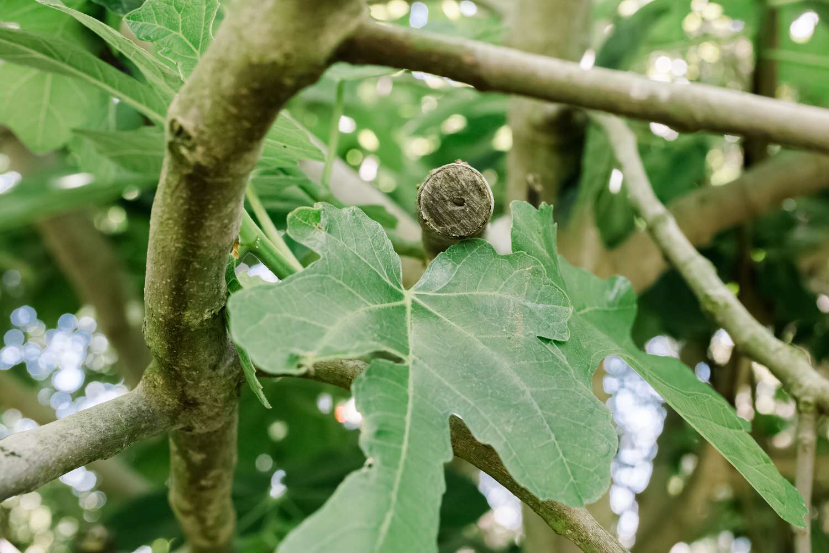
Estimate the distance between the camera and the large green fig leaf at (658, 371). [meters] Just the number.
0.424
How much length does the large green fig leaf at (658, 371) have? [meters] Just the number.
0.193
the tree ring on cut end how wide
[meters] Just the number.
0.032
